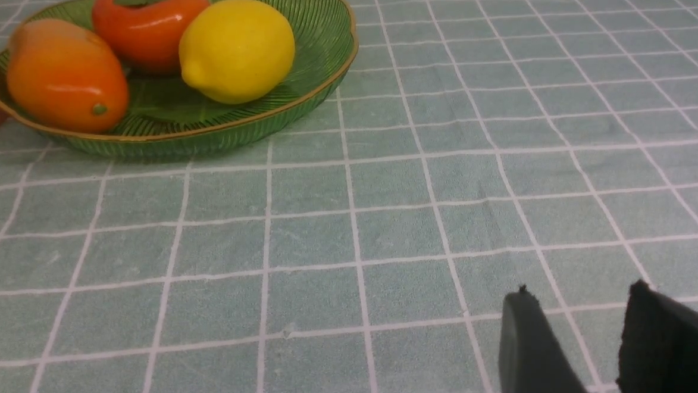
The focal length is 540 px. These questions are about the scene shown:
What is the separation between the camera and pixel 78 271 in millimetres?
284

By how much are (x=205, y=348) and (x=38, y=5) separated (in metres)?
0.46

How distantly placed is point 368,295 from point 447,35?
0.29m

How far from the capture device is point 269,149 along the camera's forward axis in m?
0.36

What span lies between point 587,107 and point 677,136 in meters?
0.06

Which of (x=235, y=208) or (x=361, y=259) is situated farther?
(x=235, y=208)

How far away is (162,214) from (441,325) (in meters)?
0.17

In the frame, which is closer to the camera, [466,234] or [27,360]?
[27,360]

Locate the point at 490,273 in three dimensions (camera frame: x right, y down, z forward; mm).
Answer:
(72, 39, 273)

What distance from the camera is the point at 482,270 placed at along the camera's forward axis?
0.28 metres

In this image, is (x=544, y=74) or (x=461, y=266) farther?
(x=544, y=74)

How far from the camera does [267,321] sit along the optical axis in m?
0.26

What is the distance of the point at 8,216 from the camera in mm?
315

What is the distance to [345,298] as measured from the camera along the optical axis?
0.27 m

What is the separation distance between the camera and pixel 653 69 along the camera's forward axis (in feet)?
1.37

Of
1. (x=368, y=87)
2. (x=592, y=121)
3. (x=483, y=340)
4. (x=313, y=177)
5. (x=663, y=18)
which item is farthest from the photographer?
(x=663, y=18)

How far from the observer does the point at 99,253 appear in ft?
0.96

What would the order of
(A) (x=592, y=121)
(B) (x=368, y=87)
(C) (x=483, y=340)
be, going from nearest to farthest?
(C) (x=483, y=340) → (A) (x=592, y=121) → (B) (x=368, y=87)

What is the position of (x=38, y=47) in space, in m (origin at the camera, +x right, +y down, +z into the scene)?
(-0.188, -0.090, 0.337)

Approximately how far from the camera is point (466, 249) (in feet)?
0.94

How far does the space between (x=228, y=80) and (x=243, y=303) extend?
168 mm

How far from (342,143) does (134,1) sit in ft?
0.59

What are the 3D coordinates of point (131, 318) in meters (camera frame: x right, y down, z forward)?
(-0.103, 0.058, 0.261)
